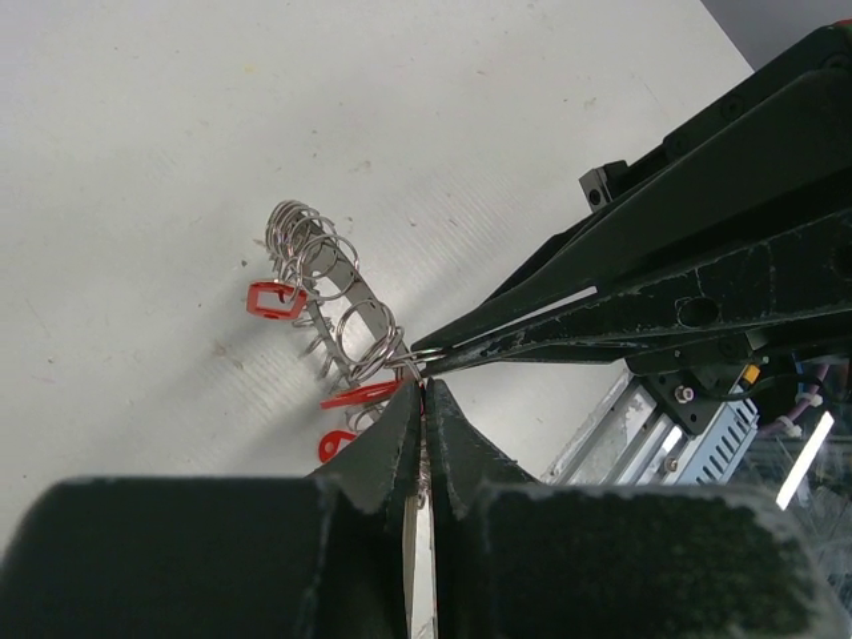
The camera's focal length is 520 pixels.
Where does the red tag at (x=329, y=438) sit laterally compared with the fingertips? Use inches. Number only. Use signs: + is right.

-2.3

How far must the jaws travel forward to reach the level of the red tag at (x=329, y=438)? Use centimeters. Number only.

6.3

